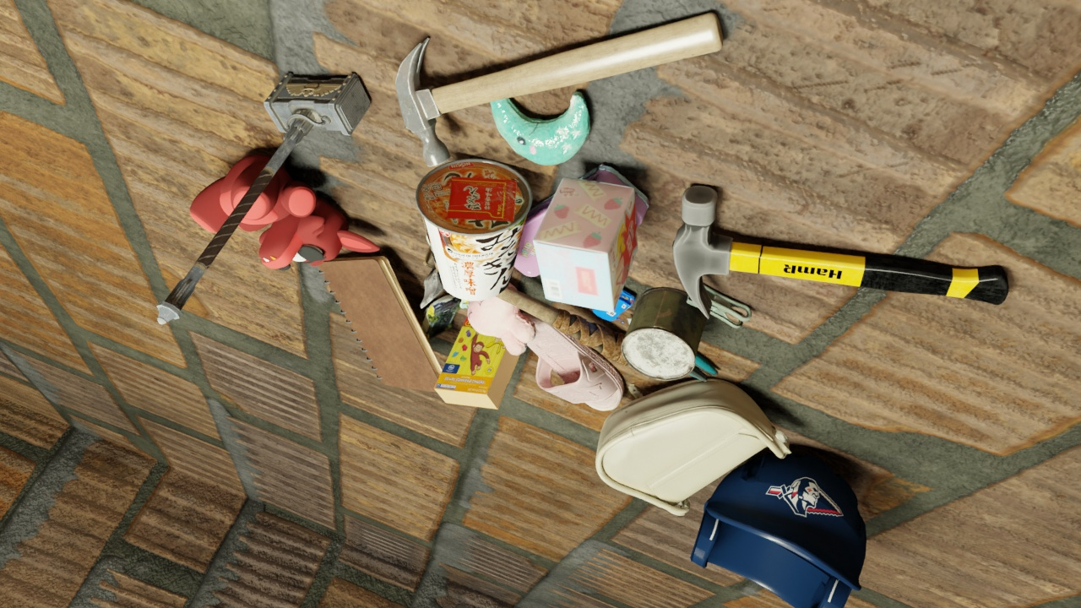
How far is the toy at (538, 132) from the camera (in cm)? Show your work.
Edge pixels: (494, 123), (590, 123)
Physical span across the view: about 9.5 cm
Span in the image = 590 - 494 = 96 px
Focal length: about 770 px
Distance from the camera = focal length * physical span / span in the image = 770 * 9.5 / 96 = 76.2 cm
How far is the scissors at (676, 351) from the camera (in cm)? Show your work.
Edge pixels: (622, 341), (716, 375)
Physical span across the view: about 13.3 cm
Span in the image = sqrt((716 - 622)^2 + (375 - 341)^2) = 100 px
Distance from the camera = focal length * physical span / span in the image = 770 * 13.3 / 100 = 102.4 cm
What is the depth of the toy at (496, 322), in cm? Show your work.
Edge pixels: (469, 302), (530, 341)
Physical span across the view: about 9.9 cm
Span in the image = sqrt((530 - 469)^2 + (341 - 302)^2) = 72 px
Distance from the camera = focal length * physical span / span in the image = 770 * 9.9 / 72 = 105.9 cm
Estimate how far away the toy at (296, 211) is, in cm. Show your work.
Edge pixels: (243, 157), (370, 252)
Physical span across the view: about 20.7 cm
Span in the image = sqrt((370 - 243)^2 + (252 - 157)^2) = 159 px
Distance from the camera = focal length * physical span / span in the image = 770 * 20.7 / 159 = 100.2 cm
